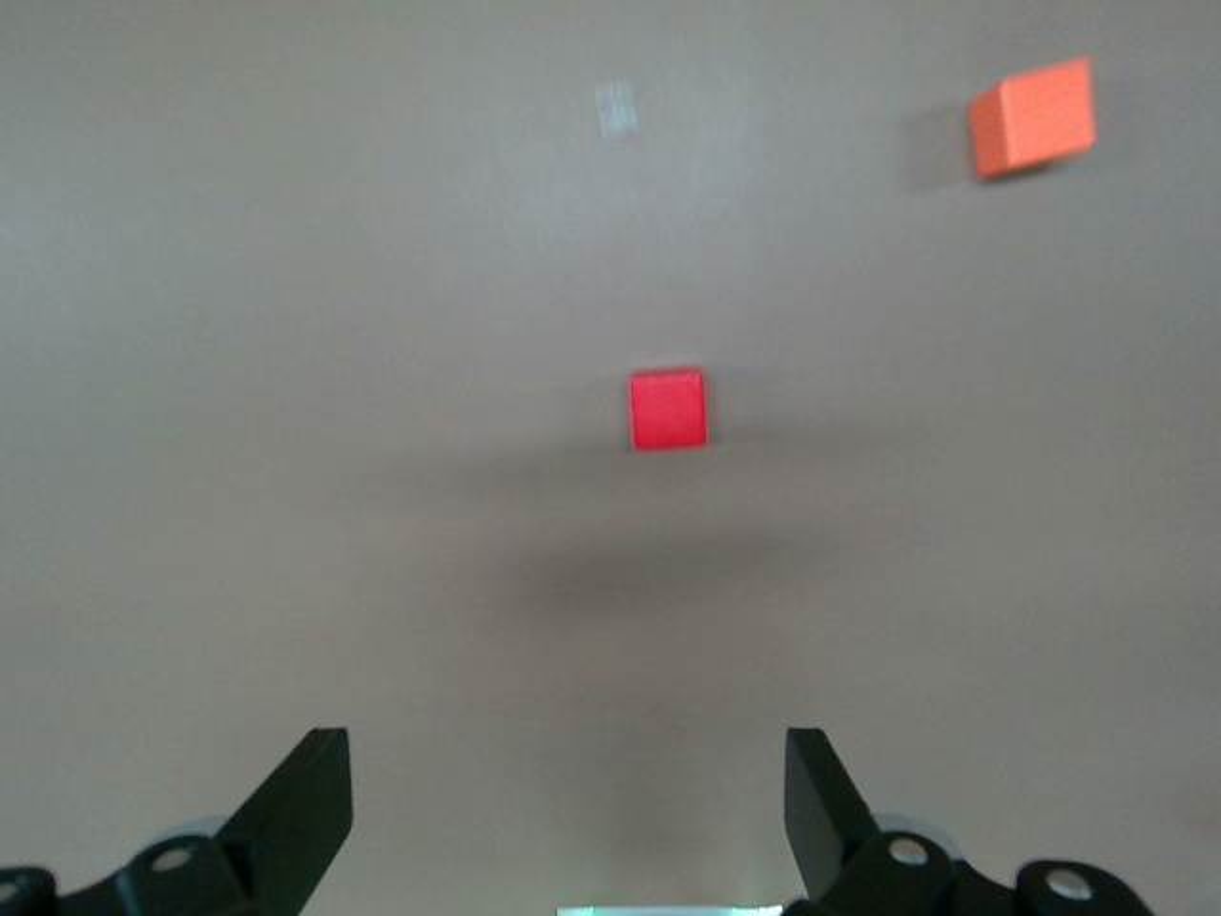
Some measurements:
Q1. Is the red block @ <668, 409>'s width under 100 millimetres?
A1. Yes

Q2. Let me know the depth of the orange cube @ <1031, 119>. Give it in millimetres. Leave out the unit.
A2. 435

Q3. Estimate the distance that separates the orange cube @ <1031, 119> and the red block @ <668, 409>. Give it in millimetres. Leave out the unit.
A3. 276

